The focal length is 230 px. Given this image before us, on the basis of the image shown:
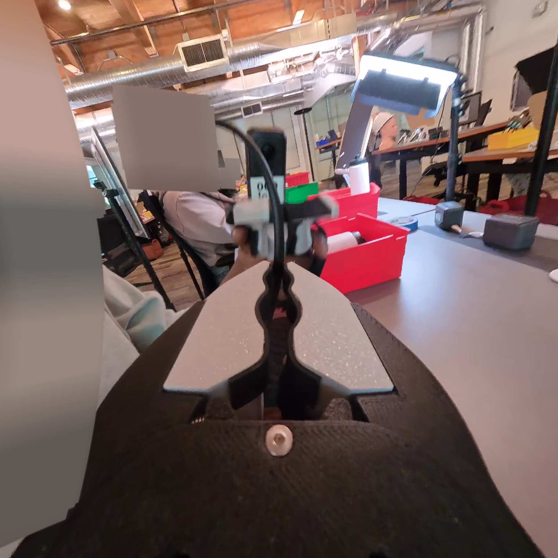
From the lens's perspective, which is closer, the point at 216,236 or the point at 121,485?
the point at 121,485

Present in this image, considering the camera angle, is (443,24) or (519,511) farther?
(443,24)

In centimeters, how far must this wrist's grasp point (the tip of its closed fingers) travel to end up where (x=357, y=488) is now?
11.3

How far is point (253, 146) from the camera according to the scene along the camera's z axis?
0.15m

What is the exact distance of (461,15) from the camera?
3886 millimetres

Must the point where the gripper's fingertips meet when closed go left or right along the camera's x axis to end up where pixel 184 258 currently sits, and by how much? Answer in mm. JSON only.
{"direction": "left", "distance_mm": 662}

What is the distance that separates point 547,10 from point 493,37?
30.94 inches

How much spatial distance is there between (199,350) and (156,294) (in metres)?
0.33

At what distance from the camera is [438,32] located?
4324 mm

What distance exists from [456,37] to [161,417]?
7.06 meters

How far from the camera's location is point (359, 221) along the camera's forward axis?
620 millimetres

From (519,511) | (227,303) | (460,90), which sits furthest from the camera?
(460,90)

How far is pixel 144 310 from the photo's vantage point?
33.7cm

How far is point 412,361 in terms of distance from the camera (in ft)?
0.24

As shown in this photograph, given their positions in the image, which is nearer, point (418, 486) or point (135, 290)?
point (418, 486)

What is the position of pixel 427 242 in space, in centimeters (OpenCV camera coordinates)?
(39.0, -9.5, 61.3)

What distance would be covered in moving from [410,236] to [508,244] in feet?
0.72

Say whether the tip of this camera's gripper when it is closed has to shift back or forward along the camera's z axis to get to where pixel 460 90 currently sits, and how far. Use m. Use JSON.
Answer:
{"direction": "forward", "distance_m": 0.574}

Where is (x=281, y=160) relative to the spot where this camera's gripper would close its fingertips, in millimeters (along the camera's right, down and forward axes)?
(3, -124, 116)

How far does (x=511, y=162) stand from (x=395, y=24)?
3620mm

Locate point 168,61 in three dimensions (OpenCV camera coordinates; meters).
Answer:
(-1.720, -3.378, 3.640)

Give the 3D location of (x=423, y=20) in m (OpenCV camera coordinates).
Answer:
(2.340, -4.206, 3.805)

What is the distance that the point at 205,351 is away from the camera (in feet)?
0.24

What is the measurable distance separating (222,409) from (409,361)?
2.23 inches

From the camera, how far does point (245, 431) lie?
2.01 inches

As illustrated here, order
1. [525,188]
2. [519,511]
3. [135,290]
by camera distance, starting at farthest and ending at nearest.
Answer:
[525,188]
[135,290]
[519,511]

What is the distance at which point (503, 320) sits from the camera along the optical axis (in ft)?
1.10
